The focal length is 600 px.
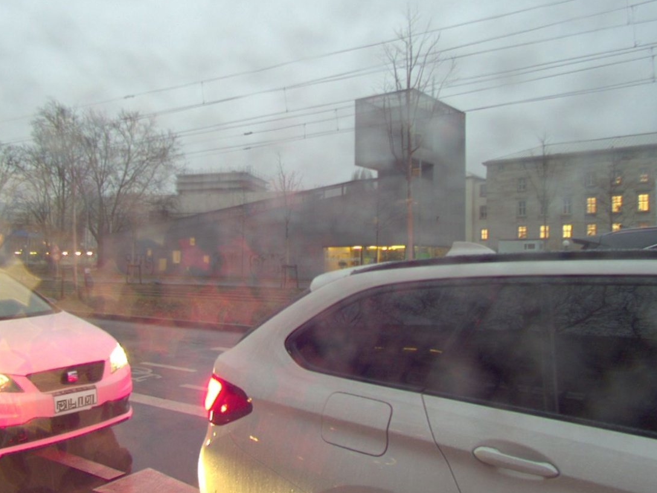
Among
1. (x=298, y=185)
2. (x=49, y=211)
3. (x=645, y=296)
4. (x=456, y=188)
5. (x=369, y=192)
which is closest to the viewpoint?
(x=645, y=296)

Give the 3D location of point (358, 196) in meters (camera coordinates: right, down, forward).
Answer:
(2.16, -3.64, 46.04)

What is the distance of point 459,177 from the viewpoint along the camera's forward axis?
5061cm

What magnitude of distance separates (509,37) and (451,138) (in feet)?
160

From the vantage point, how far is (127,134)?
7621 cm

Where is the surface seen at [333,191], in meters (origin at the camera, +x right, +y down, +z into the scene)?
(0.23, -4.14, 47.25)

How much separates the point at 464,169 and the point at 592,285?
50719 millimetres

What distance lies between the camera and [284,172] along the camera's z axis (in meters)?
25.8

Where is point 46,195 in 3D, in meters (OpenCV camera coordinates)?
(-33.04, -5.82, 66.65)

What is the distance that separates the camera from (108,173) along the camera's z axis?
7015cm

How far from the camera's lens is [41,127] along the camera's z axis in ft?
240

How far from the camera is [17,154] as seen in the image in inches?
2763

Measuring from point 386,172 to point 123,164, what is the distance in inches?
1426

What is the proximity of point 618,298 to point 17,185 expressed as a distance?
79.1m

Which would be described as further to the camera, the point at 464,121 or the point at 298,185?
the point at 464,121

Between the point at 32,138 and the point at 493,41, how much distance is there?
223 feet

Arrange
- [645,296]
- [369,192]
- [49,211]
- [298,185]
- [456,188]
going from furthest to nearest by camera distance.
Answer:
[49,211], [456,188], [369,192], [298,185], [645,296]

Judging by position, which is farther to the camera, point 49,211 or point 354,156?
point 49,211

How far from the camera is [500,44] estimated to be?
184 cm

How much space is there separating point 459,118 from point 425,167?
21.4 ft

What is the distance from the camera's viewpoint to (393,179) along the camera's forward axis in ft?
146

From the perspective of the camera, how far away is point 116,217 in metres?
74.1

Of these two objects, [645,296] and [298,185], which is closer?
[645,296]
